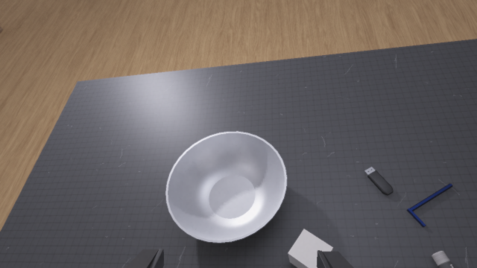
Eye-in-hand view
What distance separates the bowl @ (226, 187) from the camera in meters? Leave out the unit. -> 0.537
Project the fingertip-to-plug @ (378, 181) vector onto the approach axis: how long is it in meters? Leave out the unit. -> 0.341
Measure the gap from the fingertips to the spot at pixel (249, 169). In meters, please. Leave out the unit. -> 0.402
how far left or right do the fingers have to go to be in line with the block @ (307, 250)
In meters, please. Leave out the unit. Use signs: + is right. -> 0.087
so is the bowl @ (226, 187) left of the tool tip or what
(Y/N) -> Y
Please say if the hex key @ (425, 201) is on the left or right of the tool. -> right
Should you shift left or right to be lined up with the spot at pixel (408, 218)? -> right
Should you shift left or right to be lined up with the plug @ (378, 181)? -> right
